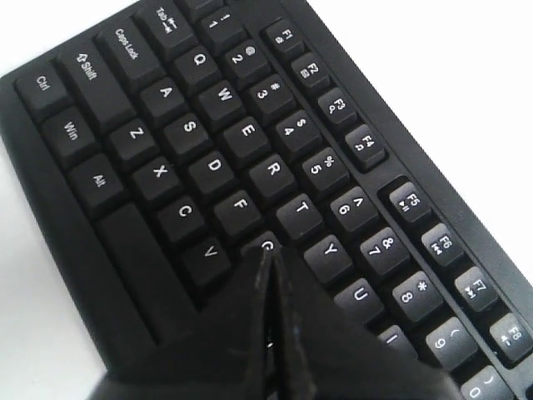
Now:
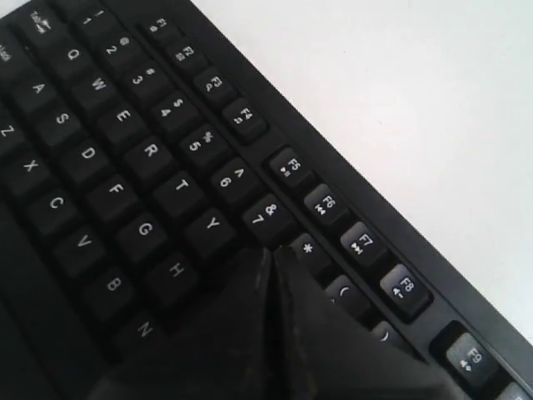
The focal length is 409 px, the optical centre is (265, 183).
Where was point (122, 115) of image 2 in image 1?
[247, 129]
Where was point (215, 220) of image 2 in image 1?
[333, 246]
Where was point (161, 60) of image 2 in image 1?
[285, 74]
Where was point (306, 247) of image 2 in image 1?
[421, 285]
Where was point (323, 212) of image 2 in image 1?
[439, 251]
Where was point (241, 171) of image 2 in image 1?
[360, 200]
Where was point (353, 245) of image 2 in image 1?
[467, 289]
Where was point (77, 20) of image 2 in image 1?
[204, 22]
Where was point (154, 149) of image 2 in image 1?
[277, 168]
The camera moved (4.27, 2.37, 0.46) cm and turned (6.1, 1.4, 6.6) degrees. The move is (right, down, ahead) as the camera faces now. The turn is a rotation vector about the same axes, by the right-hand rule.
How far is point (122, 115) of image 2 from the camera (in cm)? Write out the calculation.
Same point in image 1: (247, 129)
Lens distortion: small
With the camera's turn undone = (247, 129) rotated by (-6.1, -1.4, -6.6) degrees = (234, 176)
Disparity in x = 234 - 122 = 112 px
Pixels from centre = 234 - 265 = -31 px
Depth = (focal length * move right - pixels from centre * move ahead) / disparity = (409 * 4.27 - (-31) * 0.46) / 112 = (1746.43 - (-14.26)) / 112 = 1760.69 / 112 = 15.7 cm
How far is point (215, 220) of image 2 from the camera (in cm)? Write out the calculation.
Same point in image 1: (333, 246)
Lens distortion: small
With the camera's turn undone = (333, 246) rotated by (-6.1, -1.4, -6.6) degrees = (334, 283)
Disparity in x = 334 - 215 = 119 px
Pixels from centre = 334 - 265 = 69 px
Depth = (focal length * move right - pixels from centre * move ahead) / disparity = (409 * 4.27 - 69 * 0.46) / 119 = (1746.43 - 31.74) / 119 = 1714.69 / 119 = 14.4 cm
